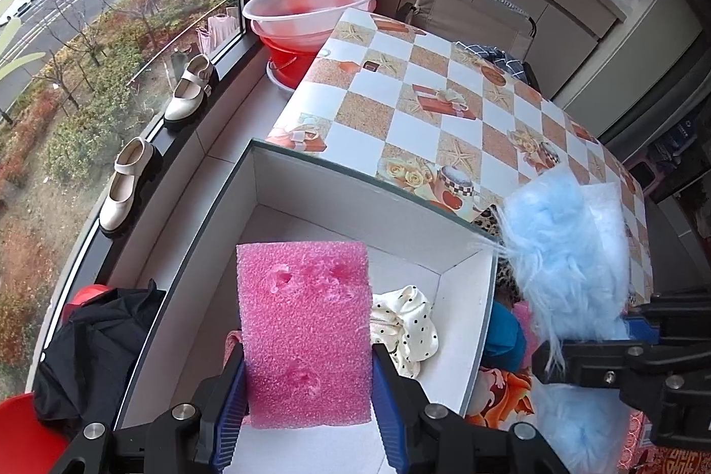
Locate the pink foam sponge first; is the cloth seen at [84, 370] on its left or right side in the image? left
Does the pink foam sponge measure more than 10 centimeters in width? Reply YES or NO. NO
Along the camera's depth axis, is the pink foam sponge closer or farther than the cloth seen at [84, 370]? closer
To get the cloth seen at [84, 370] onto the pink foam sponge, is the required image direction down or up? up
